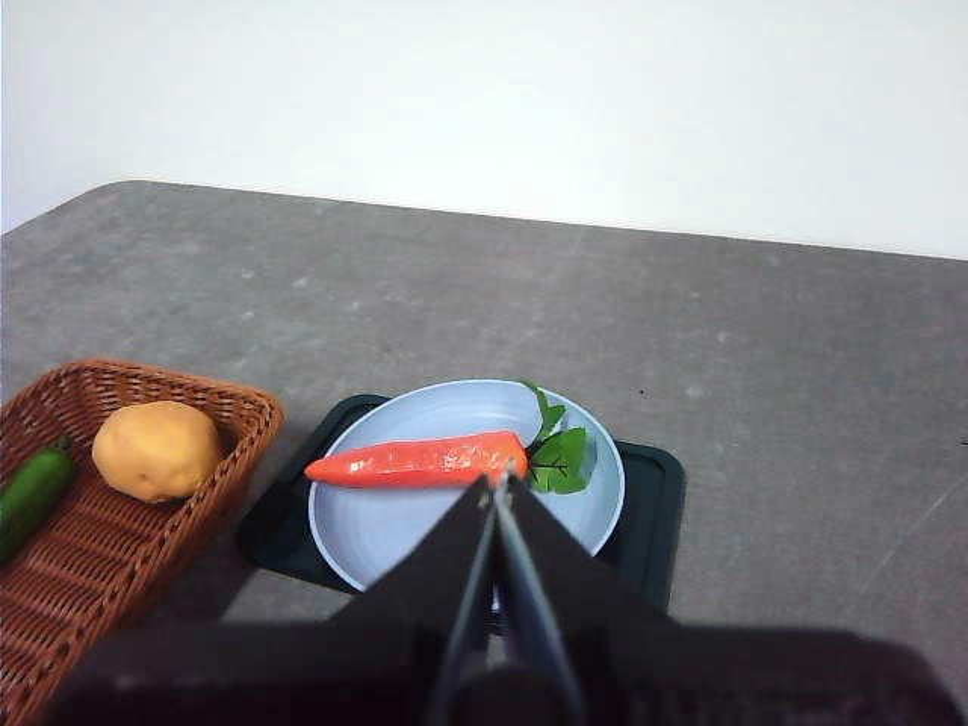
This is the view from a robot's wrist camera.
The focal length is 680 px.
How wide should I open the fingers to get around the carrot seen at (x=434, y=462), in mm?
29 mm

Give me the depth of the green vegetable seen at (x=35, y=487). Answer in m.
0.432 m

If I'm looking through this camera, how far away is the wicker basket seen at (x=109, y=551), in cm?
42.4 cm

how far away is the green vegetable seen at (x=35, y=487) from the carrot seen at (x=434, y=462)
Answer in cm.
25.3 cm

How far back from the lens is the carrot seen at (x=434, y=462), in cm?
42.9 cm

